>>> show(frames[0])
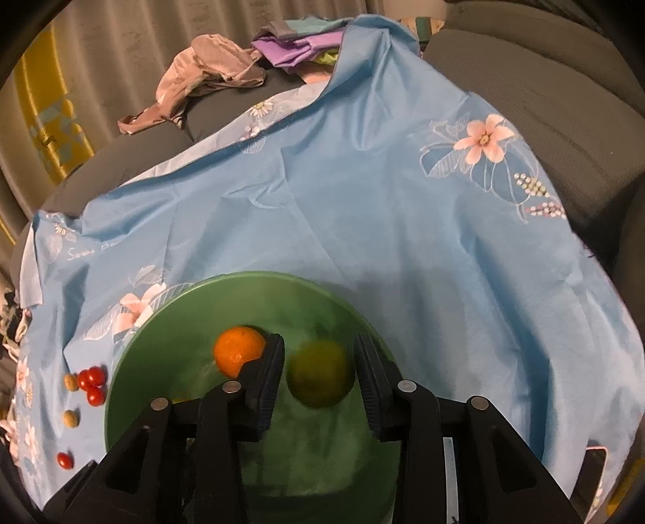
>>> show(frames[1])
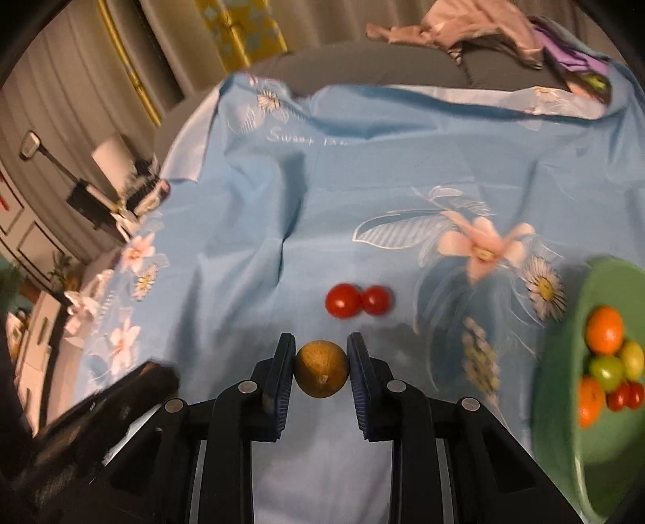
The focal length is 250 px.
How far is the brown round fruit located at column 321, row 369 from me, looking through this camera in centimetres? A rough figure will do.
10 cm.

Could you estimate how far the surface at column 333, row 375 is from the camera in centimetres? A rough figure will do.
10 cm.

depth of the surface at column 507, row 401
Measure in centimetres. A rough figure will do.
11 cm.

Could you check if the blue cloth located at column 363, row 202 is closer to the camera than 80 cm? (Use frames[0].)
Yes.

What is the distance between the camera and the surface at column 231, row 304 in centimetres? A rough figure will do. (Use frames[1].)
24 cm.

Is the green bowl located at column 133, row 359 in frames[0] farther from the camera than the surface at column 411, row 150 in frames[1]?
No.

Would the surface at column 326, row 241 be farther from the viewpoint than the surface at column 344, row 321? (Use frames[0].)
Yes.

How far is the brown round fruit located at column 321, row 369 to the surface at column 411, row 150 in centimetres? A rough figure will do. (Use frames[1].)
38 cm.

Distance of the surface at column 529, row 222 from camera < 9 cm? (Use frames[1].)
No.

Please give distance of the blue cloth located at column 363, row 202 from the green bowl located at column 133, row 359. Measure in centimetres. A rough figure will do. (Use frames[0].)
32 cm.

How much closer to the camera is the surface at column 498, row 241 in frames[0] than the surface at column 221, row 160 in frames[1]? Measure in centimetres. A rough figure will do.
22 cm.

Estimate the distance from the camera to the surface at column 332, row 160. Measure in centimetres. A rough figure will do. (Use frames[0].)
40 cm.

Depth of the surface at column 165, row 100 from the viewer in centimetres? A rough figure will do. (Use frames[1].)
65 cm.

